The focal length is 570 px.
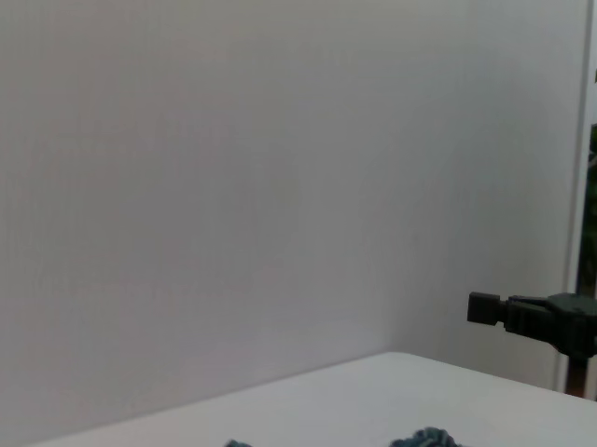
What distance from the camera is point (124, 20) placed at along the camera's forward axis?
0.461 metres

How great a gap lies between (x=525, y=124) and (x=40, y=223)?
865 millimetres

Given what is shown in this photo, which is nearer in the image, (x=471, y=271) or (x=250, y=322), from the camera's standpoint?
(x=250, y=322)

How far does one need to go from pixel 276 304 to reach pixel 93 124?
277 mm

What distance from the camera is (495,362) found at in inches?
41.39

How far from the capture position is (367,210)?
28.51 inches

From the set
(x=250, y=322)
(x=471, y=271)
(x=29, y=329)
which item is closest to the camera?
(x=29, y=329)

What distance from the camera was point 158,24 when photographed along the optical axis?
1.586 feet

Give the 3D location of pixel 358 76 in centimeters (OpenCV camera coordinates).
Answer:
(8.0, -18.1, 68.4)

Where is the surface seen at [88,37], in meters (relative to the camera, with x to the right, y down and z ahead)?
(-0.157, -0.146, 0.442)

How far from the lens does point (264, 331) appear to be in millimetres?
617

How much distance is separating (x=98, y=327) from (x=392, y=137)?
446 millimetres

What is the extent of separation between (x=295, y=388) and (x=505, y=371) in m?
0.634

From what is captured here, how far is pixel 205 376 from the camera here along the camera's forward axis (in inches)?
22.28

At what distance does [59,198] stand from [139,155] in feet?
0.253

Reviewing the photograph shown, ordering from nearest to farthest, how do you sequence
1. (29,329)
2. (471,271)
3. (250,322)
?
(29,329)
(250,322)
(471,271)

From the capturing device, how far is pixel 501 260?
1.018 metres

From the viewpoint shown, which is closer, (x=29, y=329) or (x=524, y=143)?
(x=29, y=329)

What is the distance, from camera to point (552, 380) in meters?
1.268

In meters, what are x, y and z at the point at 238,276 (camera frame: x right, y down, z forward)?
(-0.055, 0.051, 0.581)

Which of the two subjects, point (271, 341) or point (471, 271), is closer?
point (271, 341)

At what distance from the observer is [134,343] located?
1.655ft

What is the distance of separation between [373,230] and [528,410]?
10.89 inches
